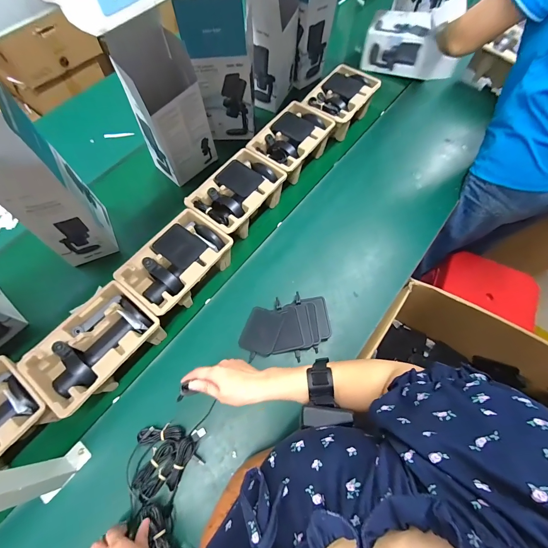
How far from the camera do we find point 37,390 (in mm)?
499

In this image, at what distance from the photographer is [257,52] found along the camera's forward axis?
849 mm

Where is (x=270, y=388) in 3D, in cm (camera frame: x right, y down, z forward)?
(-0.5, 16.7, 41.7)

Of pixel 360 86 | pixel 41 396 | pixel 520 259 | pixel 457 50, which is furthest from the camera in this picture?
pixel 520 259

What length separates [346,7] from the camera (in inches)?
58.28

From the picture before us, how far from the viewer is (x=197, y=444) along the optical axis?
55.2 cm

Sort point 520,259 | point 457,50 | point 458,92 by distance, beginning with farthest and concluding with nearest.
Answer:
point 520,259 > point 458,92 > point 457,50

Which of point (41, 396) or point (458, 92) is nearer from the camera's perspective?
point (41, 396)

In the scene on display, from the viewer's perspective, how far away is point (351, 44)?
161.6 cm

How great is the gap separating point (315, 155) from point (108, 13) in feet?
2.48

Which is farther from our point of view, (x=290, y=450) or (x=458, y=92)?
(x=458, y=92)

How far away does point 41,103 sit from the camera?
49.94 inches

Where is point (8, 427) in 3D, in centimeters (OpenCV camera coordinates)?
(-45.3, 26.2, 48.0)

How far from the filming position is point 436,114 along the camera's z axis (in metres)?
1.02

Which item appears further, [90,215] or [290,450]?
[90,215]

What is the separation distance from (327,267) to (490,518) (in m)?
0.60

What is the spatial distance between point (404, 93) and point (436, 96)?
0.12 metres

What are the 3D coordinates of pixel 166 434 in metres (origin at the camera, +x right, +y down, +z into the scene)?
(-0.210, 0.312, 0.552)

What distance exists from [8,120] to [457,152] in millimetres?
1126

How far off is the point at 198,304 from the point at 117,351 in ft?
0.69

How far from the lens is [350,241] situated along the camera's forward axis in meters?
0.74

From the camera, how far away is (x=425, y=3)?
3.772 feet

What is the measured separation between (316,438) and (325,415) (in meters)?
0.12
